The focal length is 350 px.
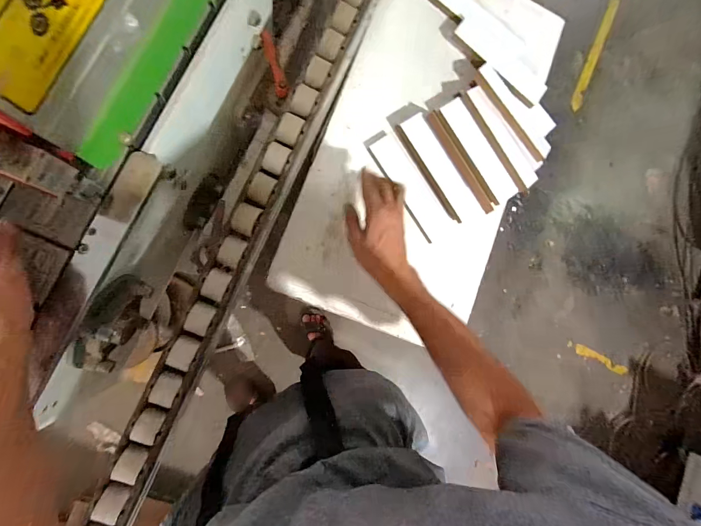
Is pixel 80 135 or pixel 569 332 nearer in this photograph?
pixel 80 135

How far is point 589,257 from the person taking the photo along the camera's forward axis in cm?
157.2

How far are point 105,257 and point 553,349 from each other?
68.81 inches

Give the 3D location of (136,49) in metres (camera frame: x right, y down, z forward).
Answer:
(-0.192, -0.192, 0.315)

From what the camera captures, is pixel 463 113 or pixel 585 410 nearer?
pixel 463 113

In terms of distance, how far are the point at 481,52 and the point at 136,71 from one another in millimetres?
551

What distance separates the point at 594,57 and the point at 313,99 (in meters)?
1.93

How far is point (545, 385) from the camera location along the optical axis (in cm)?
158.5

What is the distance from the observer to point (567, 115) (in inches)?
66.47

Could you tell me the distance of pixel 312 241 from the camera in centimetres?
55.6

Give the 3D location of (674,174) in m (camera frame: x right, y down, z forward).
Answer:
(1.613, -0.440, 1.739)

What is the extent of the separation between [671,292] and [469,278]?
1.73 meters

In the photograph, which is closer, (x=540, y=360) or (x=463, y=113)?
(x=463, y=113)

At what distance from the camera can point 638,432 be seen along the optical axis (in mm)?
1645

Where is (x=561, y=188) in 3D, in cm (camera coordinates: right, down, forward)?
(104.3, -36.8, 172.9)

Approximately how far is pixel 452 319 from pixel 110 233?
1.302 feet

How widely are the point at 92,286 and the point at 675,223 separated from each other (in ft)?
7.67

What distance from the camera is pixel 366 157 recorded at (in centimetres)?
58.4

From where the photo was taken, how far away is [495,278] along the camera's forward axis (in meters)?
1.53

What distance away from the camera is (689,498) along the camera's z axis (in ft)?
4.79

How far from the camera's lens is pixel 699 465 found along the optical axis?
1.35 metres

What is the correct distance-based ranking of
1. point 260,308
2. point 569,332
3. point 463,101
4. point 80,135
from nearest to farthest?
point 80,135 → point 463,101 → point 260,308 → point 569,332

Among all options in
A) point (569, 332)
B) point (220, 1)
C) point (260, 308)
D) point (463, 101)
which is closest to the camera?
point (220, 1)
